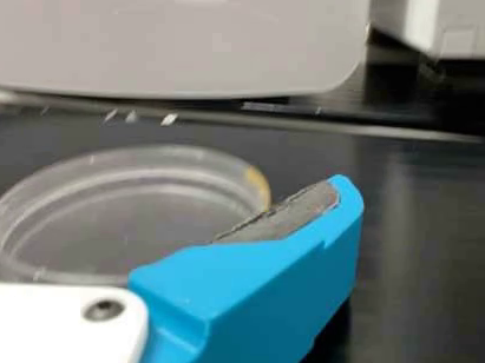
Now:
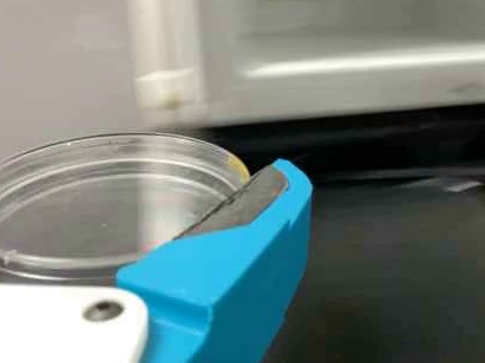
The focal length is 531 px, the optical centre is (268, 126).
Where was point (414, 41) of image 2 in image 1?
out of view
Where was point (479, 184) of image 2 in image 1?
out of view
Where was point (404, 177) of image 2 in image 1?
out of view
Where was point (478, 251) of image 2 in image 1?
out of view
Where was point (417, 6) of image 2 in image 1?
out of view
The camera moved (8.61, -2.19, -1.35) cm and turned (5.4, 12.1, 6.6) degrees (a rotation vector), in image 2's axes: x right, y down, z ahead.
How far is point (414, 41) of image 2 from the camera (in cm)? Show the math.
Same point in image 1: out of view, so can't triangulate
Estimated depth ≈ 59.2 cm
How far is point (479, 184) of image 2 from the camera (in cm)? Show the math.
Same point in image 1: out of view, so can't triangulate
Estimated depth ≈ 34.2 cm
